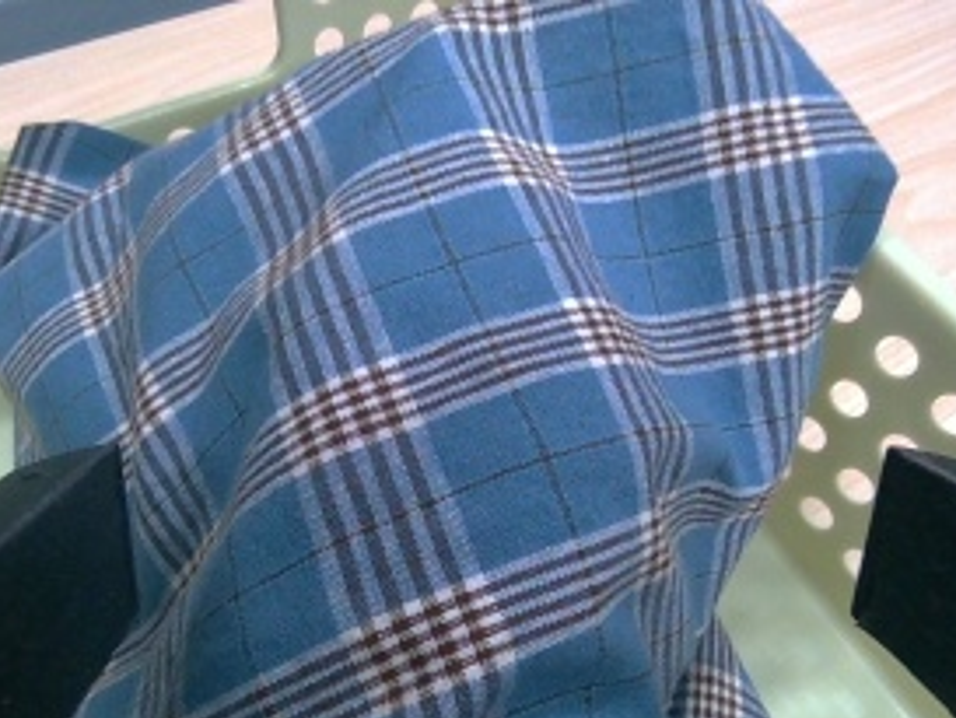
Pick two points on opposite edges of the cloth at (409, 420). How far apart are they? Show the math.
Physical size ≈ 15.4 cm
Endpoints: (19, 420), (800, 420)
Size in pixels = 800 − 19 = 781 px
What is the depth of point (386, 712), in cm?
9.0
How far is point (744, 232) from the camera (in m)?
0.131
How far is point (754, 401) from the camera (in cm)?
13.3
